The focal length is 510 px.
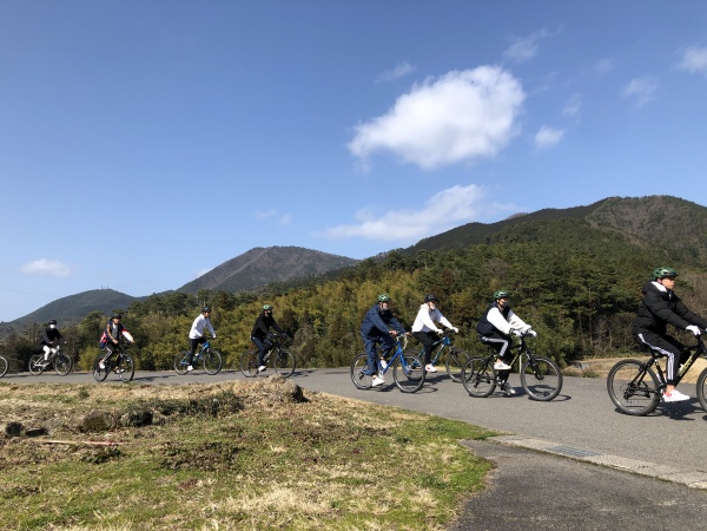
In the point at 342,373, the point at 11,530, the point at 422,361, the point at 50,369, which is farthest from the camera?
the point at 50,369

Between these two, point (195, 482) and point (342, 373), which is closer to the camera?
point (195, 482)

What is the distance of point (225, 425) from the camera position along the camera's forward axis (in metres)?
6.93

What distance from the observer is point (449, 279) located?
75.1 meters

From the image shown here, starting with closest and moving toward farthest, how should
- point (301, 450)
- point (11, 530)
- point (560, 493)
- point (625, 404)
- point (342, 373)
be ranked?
point (11, 530) < point (560, 493) < point (301, 450) < point (625, 404) < point (342, 373)

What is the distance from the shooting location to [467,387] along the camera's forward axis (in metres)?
10.0

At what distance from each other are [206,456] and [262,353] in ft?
30.9

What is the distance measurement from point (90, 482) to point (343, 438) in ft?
8.98

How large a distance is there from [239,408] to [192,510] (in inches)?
178

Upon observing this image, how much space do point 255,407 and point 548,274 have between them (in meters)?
58.3

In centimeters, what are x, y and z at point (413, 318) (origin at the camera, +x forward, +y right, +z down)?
(6762, 786, 692)

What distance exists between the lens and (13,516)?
3.62 meters

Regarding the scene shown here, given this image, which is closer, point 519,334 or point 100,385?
point 519,334

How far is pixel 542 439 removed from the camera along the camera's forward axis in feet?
20.4

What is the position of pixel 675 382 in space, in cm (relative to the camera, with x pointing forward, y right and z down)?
(690, 434, 158)

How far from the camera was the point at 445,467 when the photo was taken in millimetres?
4848

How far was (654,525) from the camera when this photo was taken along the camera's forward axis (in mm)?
3387

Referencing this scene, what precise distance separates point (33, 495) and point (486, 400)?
726 cm

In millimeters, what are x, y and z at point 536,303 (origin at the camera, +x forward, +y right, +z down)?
(59500, 21281, 4448)

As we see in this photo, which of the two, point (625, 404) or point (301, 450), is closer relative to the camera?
point (301, 450)

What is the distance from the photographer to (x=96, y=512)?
363cm

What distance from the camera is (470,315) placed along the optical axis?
64188 mm

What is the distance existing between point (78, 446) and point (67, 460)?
22.8 inches
